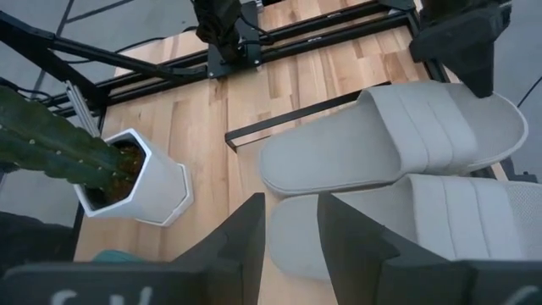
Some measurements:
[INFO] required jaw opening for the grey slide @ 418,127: 0.09 meters
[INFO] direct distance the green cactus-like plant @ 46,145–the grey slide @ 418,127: 0.39 meters
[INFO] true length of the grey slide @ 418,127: 0.26 meters
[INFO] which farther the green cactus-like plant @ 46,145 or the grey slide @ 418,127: the green cactus-like plant
